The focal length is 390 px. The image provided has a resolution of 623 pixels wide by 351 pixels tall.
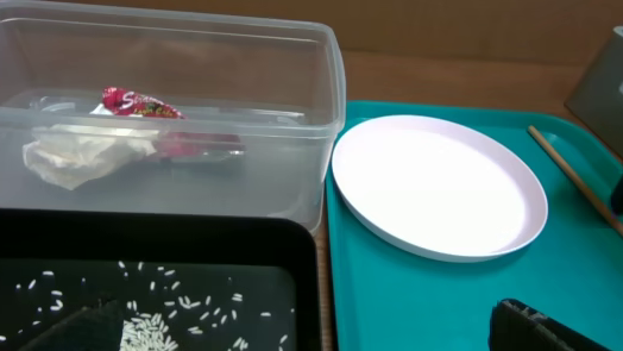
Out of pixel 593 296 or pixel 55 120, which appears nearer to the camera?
pixel 55 120

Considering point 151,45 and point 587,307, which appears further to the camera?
point 151,45

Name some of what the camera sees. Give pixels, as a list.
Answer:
- clear tub (140,33)

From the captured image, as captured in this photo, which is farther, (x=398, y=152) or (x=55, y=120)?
(x=398, y=152)

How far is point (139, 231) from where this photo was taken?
0.254 m

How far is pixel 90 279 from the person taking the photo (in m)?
0.253

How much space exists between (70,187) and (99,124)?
76 mm

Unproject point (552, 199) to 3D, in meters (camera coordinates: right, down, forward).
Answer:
(0.227, 0.022, 0.363)

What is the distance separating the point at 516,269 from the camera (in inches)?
11.62

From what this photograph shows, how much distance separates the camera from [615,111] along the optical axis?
44.9cm

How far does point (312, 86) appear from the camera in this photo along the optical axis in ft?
1.308

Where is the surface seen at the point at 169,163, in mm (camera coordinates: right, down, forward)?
(-94, -8, 254)

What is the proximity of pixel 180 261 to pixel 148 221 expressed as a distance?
0.038 metres

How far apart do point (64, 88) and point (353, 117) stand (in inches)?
12.16

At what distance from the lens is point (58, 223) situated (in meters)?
0.247

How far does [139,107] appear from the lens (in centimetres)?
33.3

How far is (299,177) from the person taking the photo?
26.8 centimetres
